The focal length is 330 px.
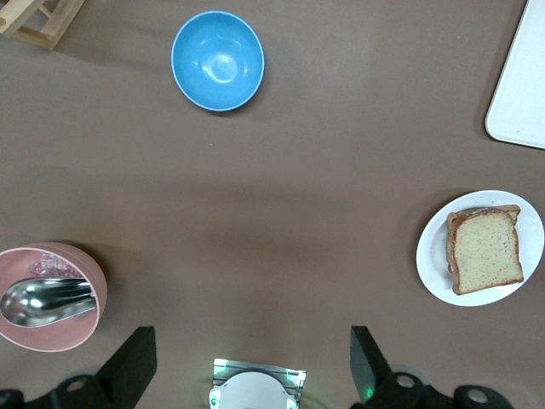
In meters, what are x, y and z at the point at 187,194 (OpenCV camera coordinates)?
(-0.156, -0.024, 0.588)

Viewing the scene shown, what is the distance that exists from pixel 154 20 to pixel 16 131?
1.000 feet

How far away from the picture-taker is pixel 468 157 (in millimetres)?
566

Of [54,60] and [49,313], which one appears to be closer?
[54,60]

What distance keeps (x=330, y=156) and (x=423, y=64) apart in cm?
20.5

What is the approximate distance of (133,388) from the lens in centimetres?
12.7

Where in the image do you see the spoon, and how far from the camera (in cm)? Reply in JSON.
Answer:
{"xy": [43, 302], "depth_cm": 57.8}

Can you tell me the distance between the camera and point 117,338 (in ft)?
2.216

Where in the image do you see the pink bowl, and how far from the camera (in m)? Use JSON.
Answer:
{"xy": [72, 327], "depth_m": 0.602}

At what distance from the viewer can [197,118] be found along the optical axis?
55.0cm

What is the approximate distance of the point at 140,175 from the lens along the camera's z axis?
57.8cm

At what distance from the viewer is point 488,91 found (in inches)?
21.10

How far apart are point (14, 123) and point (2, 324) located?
34.5 cm

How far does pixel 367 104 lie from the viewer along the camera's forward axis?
0.543m

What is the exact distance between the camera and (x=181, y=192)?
1.923ft

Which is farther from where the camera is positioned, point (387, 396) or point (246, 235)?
point (246, 235)

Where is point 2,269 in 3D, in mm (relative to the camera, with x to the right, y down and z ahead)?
(-467, 106, 562)

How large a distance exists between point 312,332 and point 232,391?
20.1 cm
